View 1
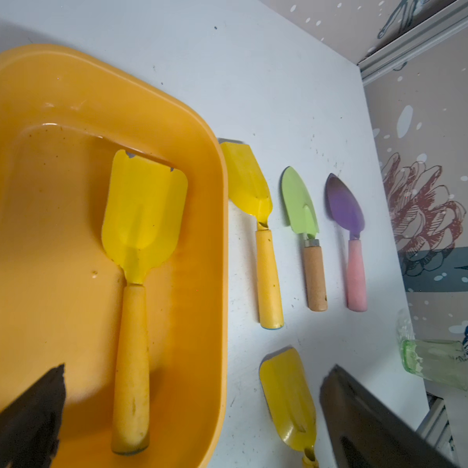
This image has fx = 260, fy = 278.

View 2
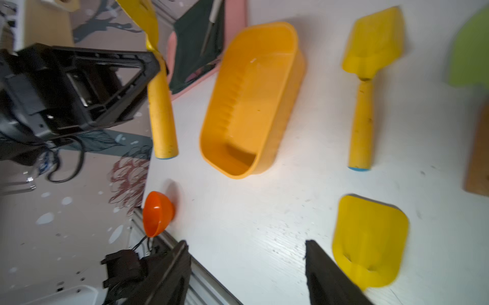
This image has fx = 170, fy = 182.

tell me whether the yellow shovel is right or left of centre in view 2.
Right
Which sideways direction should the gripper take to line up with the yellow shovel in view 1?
Left
